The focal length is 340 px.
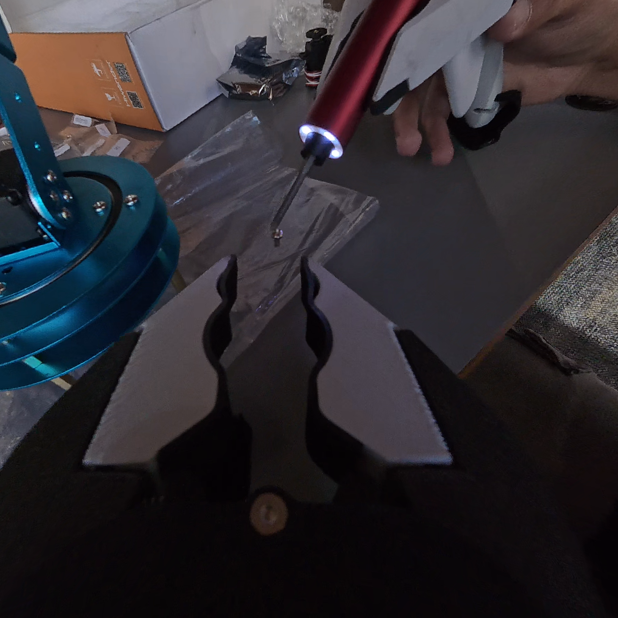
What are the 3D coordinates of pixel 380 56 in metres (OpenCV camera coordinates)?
(0.026, -0.094, 0.126)

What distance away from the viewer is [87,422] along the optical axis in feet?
0.21

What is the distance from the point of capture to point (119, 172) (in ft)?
0.51

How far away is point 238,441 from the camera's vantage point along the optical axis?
0.502ft

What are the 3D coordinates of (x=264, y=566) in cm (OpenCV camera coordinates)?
(-0.6, 3.5, 4.7)

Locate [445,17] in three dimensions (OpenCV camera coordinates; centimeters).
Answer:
(4.8, -10.4, 12.3)

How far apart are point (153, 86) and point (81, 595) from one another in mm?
380

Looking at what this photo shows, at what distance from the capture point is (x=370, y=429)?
71mm

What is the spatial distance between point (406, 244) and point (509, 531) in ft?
0.58

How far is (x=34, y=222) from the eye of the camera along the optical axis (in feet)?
0.38

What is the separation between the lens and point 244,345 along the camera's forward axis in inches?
7.10

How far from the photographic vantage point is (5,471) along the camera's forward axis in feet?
0.19

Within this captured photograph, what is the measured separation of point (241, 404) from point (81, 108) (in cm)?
42.9

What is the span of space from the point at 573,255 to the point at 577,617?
0.20 m

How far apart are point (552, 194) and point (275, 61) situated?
0.990ft

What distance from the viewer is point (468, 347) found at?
6.81 inches

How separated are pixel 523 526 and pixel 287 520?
0.123 feet

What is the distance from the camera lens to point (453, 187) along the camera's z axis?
0.24m
